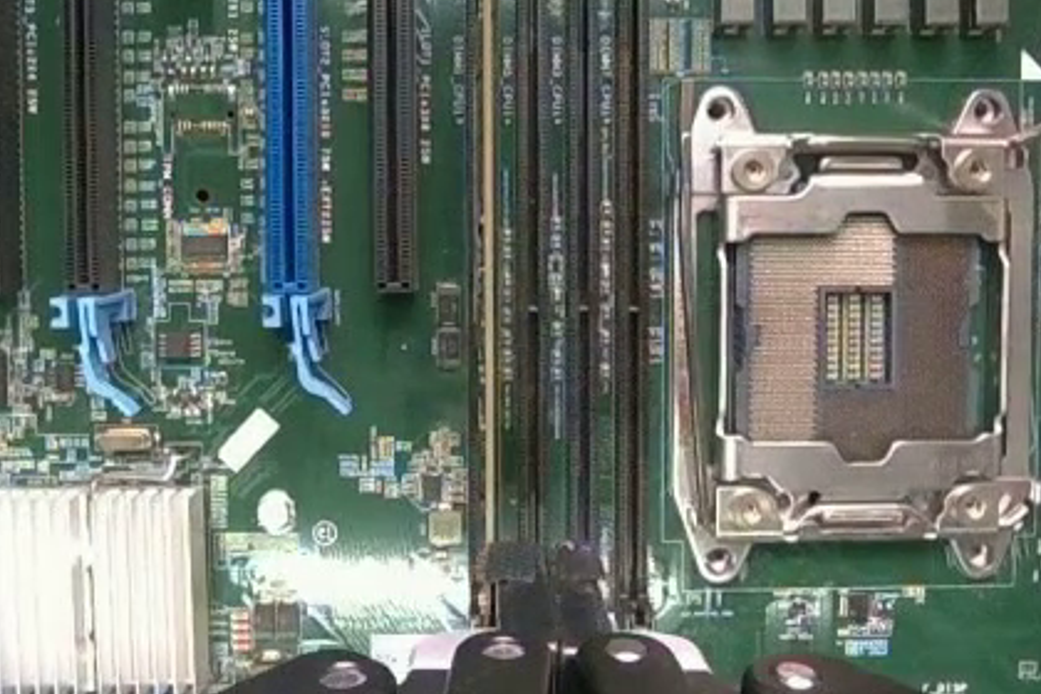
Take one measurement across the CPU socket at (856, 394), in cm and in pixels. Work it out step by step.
Real size ≈ 8.3 cm
Edge pixels: (856, 137), (856, 539)
Apparent size = 539 − 137 = 402 px
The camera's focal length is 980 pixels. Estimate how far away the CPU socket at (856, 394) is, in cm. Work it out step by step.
Distance from the camera = focal length × real size ÷ apparent size = 980 × 8.3 ÷ 402 = 20.2 cm
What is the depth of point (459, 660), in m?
0.108
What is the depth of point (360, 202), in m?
0.202
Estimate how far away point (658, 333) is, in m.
0.203
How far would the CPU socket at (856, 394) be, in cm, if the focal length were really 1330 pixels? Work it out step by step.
Distance from the camera = focal length × real size ÷ apparent size = 1330 × 8.3 ÷ 402 = 27.5 cm
